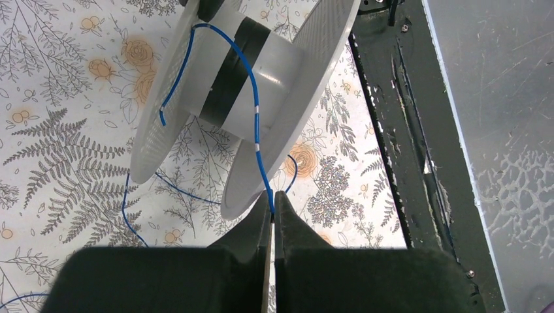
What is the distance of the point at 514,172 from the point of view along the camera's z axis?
1.389 feet

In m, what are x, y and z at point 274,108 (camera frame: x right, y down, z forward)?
(-0.002, -0.031, 0.171)

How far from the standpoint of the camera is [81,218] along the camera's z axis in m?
0.270

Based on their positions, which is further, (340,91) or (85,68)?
(340,91)

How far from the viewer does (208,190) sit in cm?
30.3

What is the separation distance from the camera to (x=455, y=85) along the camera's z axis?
0.394 meters

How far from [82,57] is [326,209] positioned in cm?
30.5

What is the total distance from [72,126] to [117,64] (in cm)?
7.5

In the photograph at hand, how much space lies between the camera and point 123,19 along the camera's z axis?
0.282 meters

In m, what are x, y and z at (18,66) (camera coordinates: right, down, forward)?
(-0.240, -0.086, 0.258)

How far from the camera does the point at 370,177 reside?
1.174ft

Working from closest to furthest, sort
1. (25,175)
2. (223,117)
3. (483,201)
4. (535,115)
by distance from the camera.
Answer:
1. (223,117)
2. (25,175)
3. (483,201)
4. (535,115)

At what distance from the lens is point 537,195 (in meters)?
0.437

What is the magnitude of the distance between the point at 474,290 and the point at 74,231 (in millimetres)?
503

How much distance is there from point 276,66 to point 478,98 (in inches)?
14.82

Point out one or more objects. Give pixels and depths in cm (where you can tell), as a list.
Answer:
- white spool (281, 65): 17.3 cm
- blue cable (257, 127)
- black band (229, 78)
- floral mat (59, 169): 26.5 cm

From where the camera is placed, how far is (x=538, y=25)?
443 mm

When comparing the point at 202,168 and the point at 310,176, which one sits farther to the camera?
the point at 310,176
